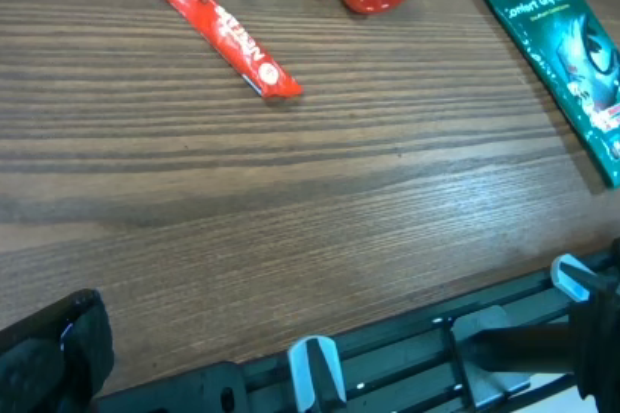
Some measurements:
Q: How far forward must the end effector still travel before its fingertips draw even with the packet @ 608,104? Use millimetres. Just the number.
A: 357
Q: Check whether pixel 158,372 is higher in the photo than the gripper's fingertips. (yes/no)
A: no
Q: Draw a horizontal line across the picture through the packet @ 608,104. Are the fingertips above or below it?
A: below
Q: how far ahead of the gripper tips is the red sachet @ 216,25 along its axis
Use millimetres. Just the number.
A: 259
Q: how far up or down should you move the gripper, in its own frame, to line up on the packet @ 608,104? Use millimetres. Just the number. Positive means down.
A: 98
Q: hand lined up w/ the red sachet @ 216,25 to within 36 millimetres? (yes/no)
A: no
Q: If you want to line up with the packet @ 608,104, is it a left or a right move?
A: right
